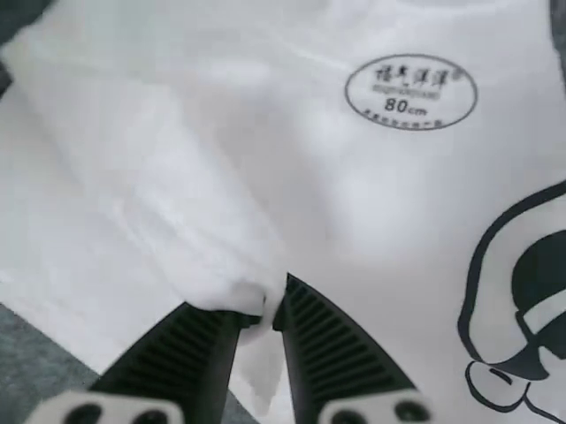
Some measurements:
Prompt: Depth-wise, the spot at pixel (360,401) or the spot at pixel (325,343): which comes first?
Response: The spot at pixel (360,401)

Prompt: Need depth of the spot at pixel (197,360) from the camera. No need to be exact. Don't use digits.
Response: Nine centimetres

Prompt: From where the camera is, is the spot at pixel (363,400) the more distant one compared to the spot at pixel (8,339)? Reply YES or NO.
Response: NO

